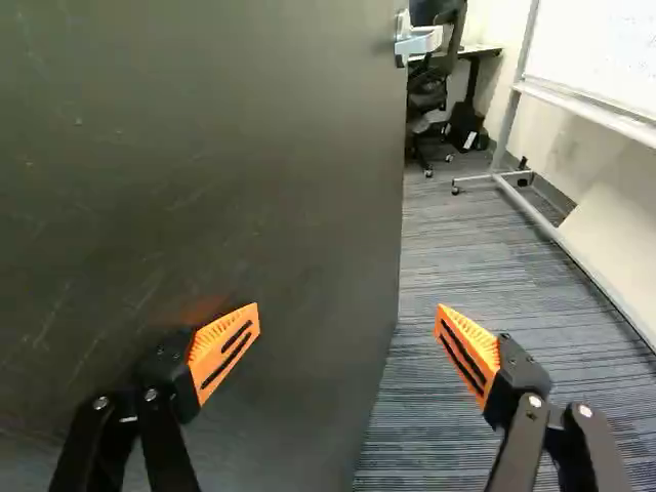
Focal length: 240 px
Operator: Compare the depth of the spot at [572, 80] and the spot at [444, 200]; which is closer to the camera? Use a full sentence.
Robot: Checking the spot at [572, 80] against the spot at [444, 200], the one with less depth is the spot at [572, 80].
Operator: Who is nearer to the camera, the spot at [575, 42] or the spot at [455, 145]? Use a full sentence.
Robot: In the comparison between the spot at [575, 42] and the spot at [455, 145], the closer to the camera is the spot at [575, 42].
Operator: Which is nearer in depth, the spot at [463, 255] or the spot at [414, 173]? Use a full sentence.
Robot: The nearer to the camera, of the spot at [463, 255] and the spot at [414, 173], is the spot at [463, 255].
